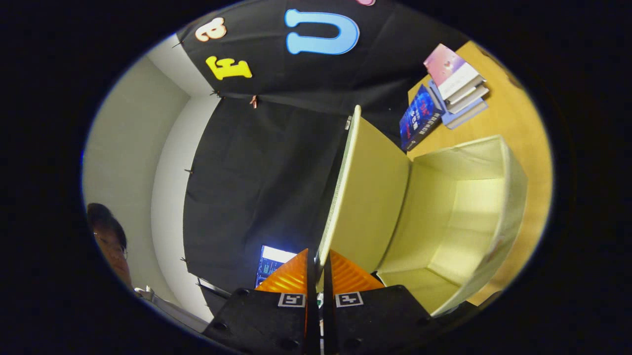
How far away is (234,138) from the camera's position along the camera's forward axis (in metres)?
1.077

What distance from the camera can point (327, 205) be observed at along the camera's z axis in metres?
1.008

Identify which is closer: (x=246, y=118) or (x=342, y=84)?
(x=342, y=84)

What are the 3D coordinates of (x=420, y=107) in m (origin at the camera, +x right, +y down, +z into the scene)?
(0.349, -0.305, 0.425)

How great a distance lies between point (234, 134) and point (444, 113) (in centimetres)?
128.7

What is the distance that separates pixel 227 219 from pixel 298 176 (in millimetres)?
638

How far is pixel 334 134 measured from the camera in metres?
1.037

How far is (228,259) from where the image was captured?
0.990 meters

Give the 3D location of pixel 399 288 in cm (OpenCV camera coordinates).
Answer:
(4.3, 6.5, 6.2)

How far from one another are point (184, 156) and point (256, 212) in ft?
3.487

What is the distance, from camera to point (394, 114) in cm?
90.3

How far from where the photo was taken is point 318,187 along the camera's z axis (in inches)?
40.09

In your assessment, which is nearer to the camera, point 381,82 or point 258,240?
point 381,82

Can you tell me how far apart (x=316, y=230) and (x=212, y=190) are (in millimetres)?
852

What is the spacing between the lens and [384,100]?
2.715 ft

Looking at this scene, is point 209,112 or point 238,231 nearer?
point 238,231

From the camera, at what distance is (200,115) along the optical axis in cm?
119.5

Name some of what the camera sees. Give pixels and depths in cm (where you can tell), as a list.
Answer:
- blue book [419,118]: 43.4 cm
- storage box [513,197]
- person [111,241]
- wooden table [518,128]
- lit screen [271,261]: 84.3 cm
